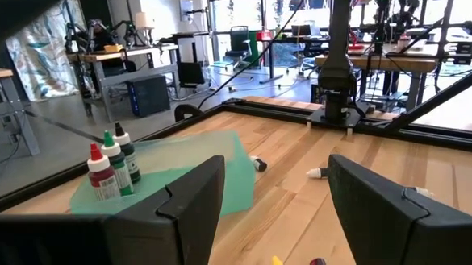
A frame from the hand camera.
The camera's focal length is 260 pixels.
* **planar gripper move to the red-labelled bottle located at 101,175:** left by 23.3cm and down by 14.5cm
* **remaining stroke from fingertips to the red-labelled bottle located at 101,175:** 23.0cm
